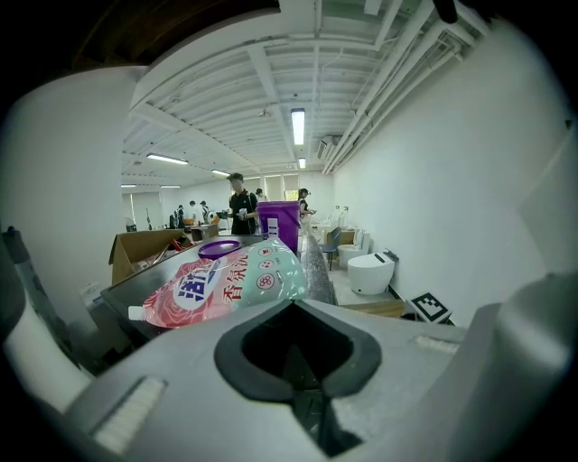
How far is the spot at pixel x=373, y=196 located from the spot at pixel x=396, y=219, in metres? Roughly is fine.
Answer: 0.8 meters
Could you tell me how far apart the spot at pixel x=400, y=259 and the spot at pixel x=321, y=158 really are, in metres? Roughly is fine.
Answer: 3.5 meters
What's the depth of the spot at pixel x=396, y=219 in this frame, in metres? Roughly is fine.
Answer: 1.6 meters
How far off is the spot at pixel x=332, y=207 from the spot at pixel x=333, y=267, in metres? Roughly is fine.
Answer: 2.9 meters
